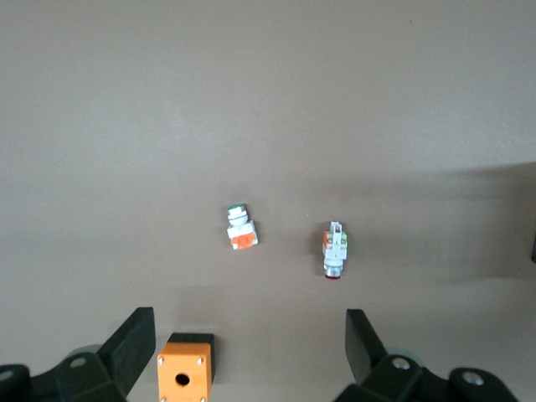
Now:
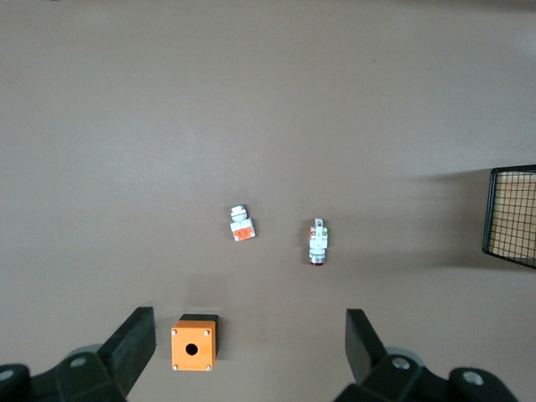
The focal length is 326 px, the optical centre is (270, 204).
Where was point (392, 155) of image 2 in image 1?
[427, 143]
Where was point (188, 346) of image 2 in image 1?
[177, 376]
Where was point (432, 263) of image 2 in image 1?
[470, 274]
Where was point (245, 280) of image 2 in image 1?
[246, 294]
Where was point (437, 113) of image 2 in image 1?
[486, 90]
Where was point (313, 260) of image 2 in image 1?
[329, 273]
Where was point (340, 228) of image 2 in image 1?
[361, 232]
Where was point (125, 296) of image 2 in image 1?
[102, 312]
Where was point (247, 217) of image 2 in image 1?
[248, 220]
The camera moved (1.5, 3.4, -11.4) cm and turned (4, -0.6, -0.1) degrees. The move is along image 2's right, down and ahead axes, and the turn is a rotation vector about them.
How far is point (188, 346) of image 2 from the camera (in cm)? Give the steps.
Same point in image 1: (177, 376)
Lens distortion: small
Without the rotation = (177, 376) rotated by (-4, 0.6, 0.1) degrees = (177, 406)
Shift in y = 406 - 346 = 60 px
Pixels from centre = 406 - 204 = 202 px
Depth = (focal length * move down - pixels from centre * move ahead) / shift = (326 * 3.4 - 202 * (-11.4)) / 60 = (1108.4 - (-2302.8)) / 60 = 3411.2 / 60 = 56.9 cm
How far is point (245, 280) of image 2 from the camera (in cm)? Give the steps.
Same point in image 1: (246, 294)
Lens distortion: small
Without the rotation = (246, 294) rotated by (-4, 0.6, 0.1) degrees = (249, 319)
Shift in y = 319 - 280 = 39 px
Pixels from centre = 319 - 204 = 115 px
Depth = (focal length * move down - pixels from centre * move ahead) / shift = (326 * 3.4 - 115 * (-11.4)) / 39 = (1108.4 - (-1311)) / 39 = 2419.4 / 39 = 62.0 cm
